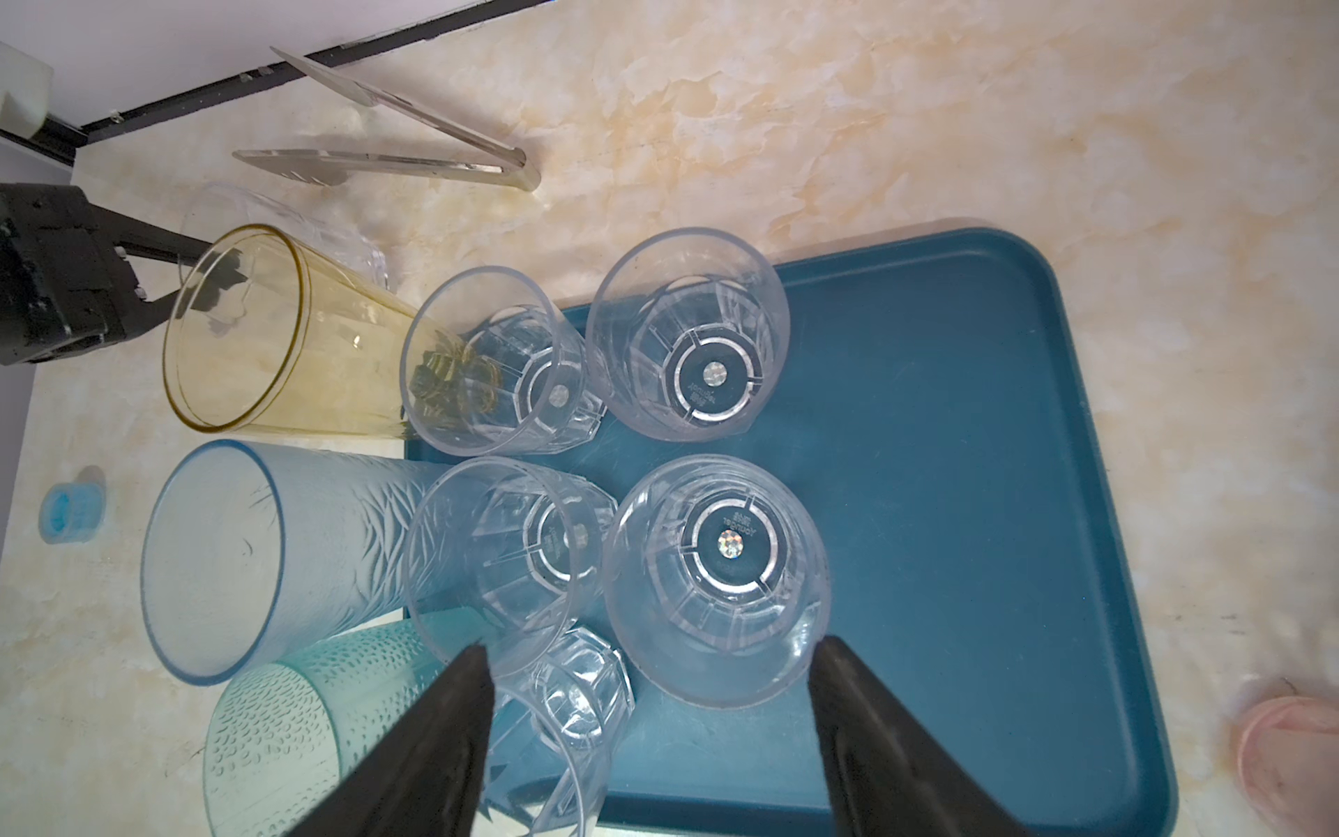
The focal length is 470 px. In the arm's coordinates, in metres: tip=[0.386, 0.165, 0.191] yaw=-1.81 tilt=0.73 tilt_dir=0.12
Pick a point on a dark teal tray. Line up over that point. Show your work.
Dark teal tray: at (941, 436)
Spot straight below the gripper: (738, 562)
Offset right in the picture ~ 0.104 m
Offset up in the picture ~ 0.059 m
Picture right, in the arm's axes = (cos(yaw), sin(yaw)) = (cos(-1.81), sin(-1.81)) = (-0.237, -0.972)
Picture up, in the arm's axes = (-sin(yaw), cos(yaw)) = (0.972, -0.237)
Move = offset right * picture right + offset up * picture up = 0.104 * (-0.237, -0.972) + 0.059 * (0.972, -0.237) = (0.033, -0.115) m
New position = tip + move = (0.386, 0.165) + (0.033, -0.115) = (0.419, 0.050) m
Length of the move = sqrt(0.033**2 + (-0.115)**2) = 0.120 m
Lined up before the move (within 0.02 m)? 0.120 >= 0.02, so no
